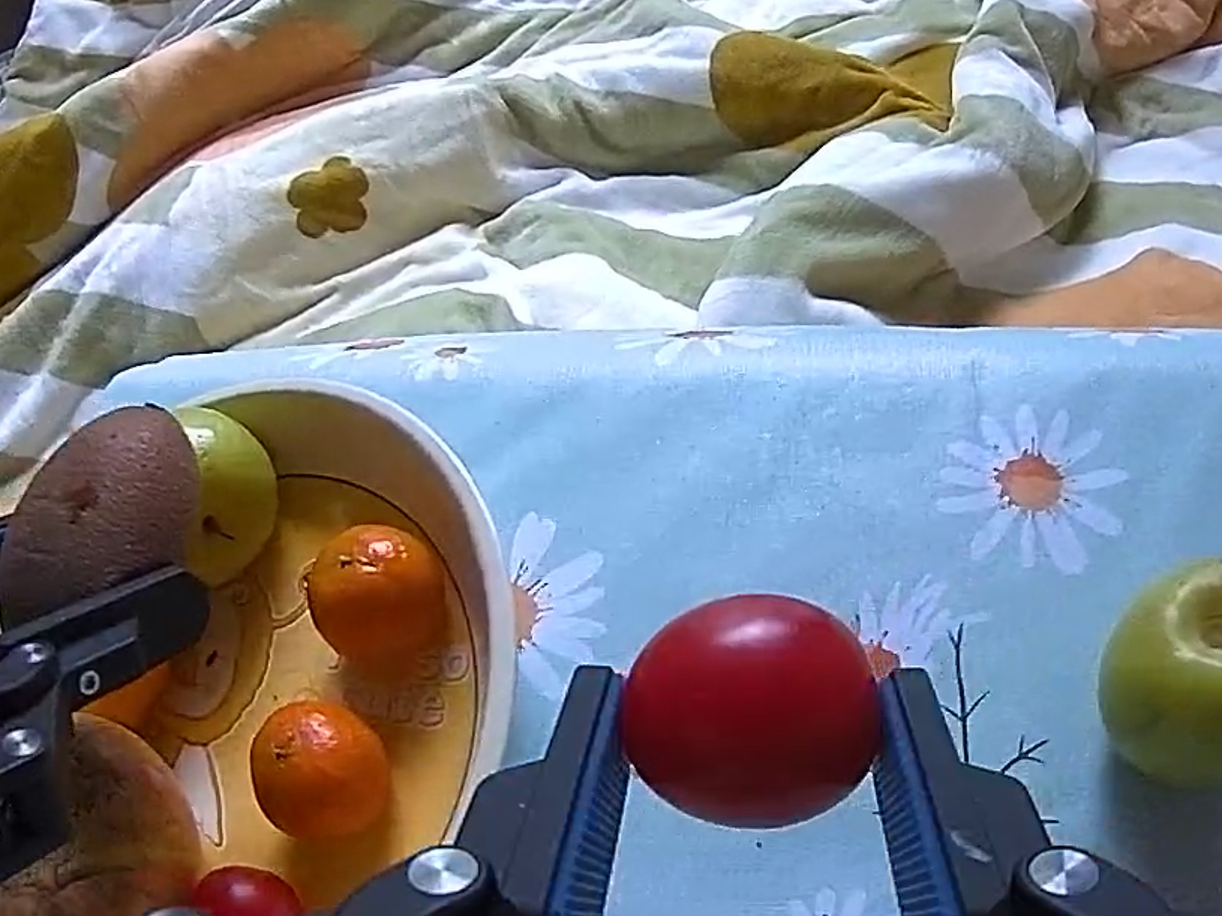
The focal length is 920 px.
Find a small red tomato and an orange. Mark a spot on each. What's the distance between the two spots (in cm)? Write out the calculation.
Small red tomato: pixel (753, 717), depth ≈ 10.3 cm
Orange: pixel (320, 771), depth ≈ 19.2 cm
Gap across the image ≈ 10.9 cm
Depth gap = 19.2 - 10.3 = 8.9 cm
Total distance = √(gap across the image² + depth gap²) = √(10.9² + 8.9²) = 14.1 cm
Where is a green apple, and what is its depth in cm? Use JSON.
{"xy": [1210, 670], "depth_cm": 17.1}
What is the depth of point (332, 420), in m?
0.257
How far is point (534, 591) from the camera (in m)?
0.252
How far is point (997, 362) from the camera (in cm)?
27.8
